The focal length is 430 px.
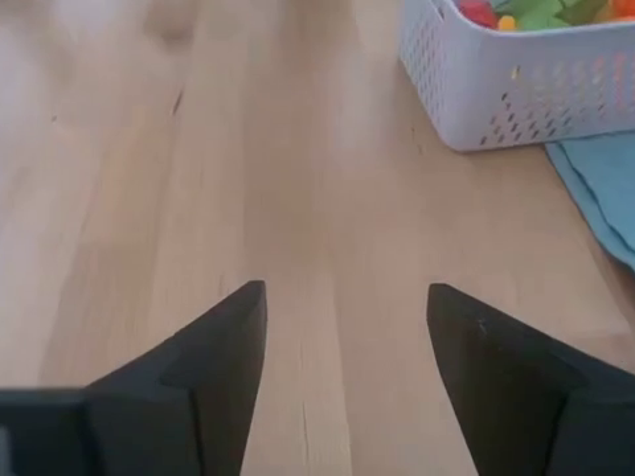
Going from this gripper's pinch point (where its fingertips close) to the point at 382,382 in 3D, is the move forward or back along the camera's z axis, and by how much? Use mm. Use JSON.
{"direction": "forward", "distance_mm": 86}

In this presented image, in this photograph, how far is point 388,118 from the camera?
11.78 inches

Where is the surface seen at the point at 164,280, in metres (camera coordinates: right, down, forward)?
(-0.081, 0.023, 0.227)

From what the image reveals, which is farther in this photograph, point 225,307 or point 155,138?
point 155,138

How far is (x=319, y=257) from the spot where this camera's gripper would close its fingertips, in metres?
0.126

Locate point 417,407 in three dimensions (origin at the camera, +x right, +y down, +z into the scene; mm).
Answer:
(44, 75, 190)

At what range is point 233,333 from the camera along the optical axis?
75mm

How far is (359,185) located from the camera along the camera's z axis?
26.4cm

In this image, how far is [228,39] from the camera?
36.1 cm

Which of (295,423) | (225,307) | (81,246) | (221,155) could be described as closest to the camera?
(225,307)

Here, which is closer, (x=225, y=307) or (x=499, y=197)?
(x=225, y=307)

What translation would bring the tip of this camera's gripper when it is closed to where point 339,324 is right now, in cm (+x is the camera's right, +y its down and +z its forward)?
(0.2, 2.5, 10.3)

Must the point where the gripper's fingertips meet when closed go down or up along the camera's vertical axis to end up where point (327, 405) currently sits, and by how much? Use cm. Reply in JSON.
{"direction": "down", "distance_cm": 5.6}

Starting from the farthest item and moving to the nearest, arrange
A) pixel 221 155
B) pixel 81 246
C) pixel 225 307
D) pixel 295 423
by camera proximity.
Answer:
pixel 221 155 > pixel 81 246 > pixel 295 423 > pixel 225 307

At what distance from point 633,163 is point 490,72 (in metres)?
0.120

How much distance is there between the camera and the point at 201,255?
236mm

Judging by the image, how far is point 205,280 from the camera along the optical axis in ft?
0.743

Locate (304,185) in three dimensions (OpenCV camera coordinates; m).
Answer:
(-0.008, -0.032, 0.264)

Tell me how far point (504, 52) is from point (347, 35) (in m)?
0.184

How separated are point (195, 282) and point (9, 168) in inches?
6.35

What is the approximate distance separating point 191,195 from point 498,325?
0.216 metres

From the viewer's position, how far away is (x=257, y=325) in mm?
89

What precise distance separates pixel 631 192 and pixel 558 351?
23.5 cm

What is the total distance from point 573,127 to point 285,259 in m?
0.196

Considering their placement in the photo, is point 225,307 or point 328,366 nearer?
point 225,307

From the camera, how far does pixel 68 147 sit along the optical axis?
0.287 meters

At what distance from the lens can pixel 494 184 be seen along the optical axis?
26.3 centimetres
